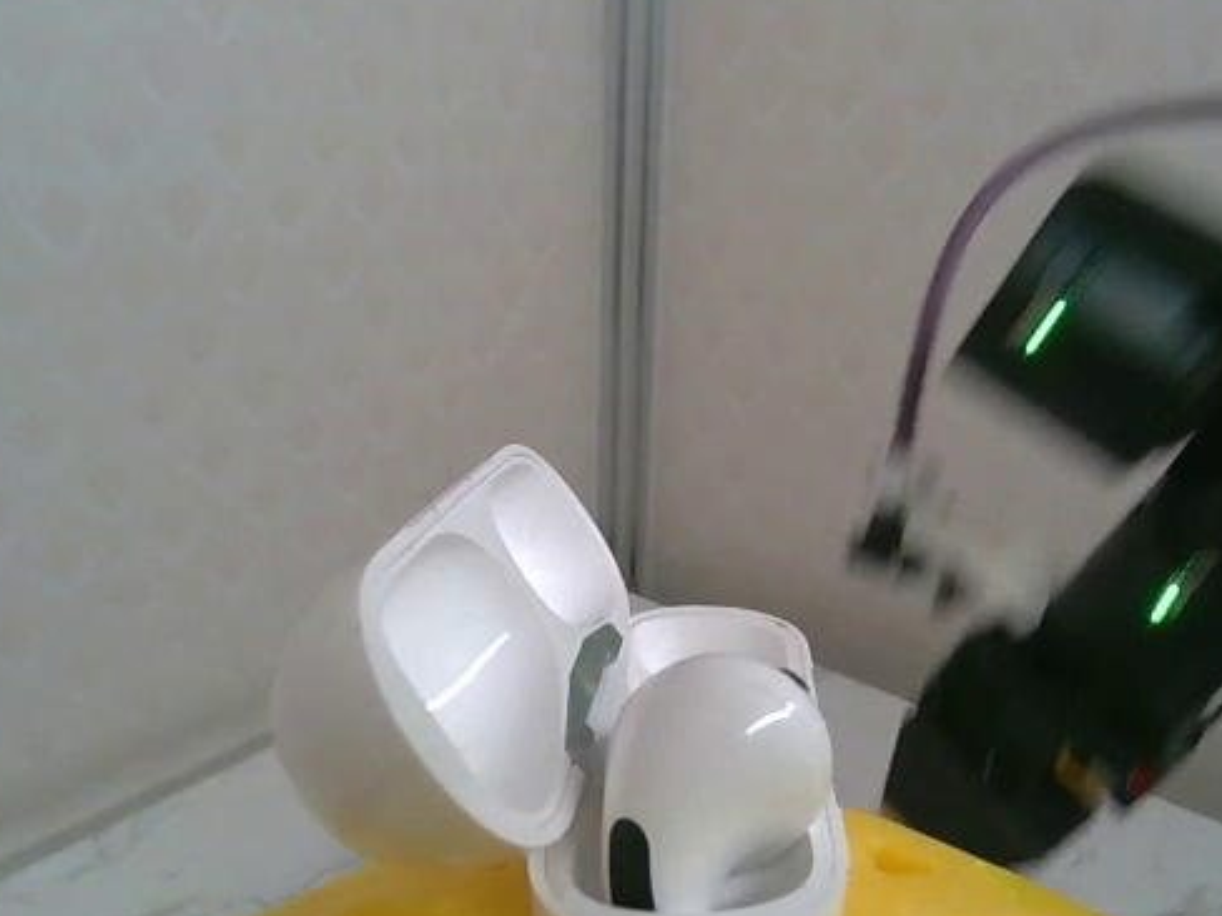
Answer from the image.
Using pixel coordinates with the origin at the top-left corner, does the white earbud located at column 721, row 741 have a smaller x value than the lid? No.
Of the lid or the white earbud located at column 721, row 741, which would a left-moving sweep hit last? The lid.
